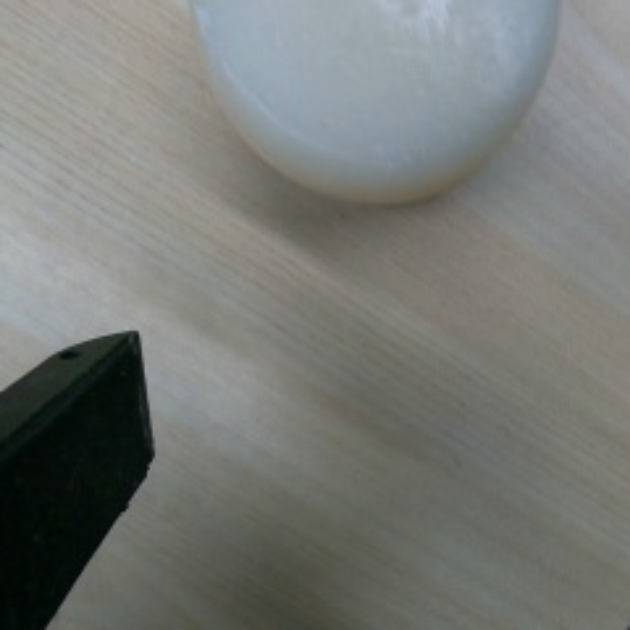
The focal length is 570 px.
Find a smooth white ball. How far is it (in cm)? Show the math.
Location: (374, 90)
Endpoints: (219, 101), (531, 101)
Apparent size = 531 - 219 = 312 px
Real size: about 5.3 cm
Depth = focal length * real size / apparent size = 570 * 5.3 / 312 = 9.7 cm
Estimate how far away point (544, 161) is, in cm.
13.6
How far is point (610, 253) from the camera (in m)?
0.140
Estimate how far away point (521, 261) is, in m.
0.139
